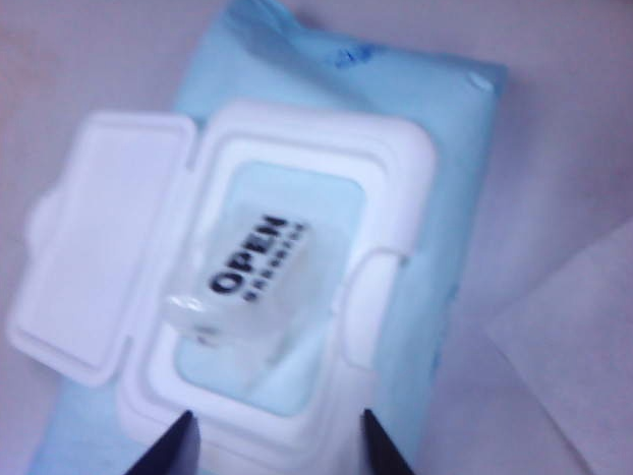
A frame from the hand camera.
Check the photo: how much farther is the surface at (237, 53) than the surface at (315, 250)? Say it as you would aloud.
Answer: three centimetres
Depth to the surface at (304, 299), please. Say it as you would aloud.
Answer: thirteen centimetres
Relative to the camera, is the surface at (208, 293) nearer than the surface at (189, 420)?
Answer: no
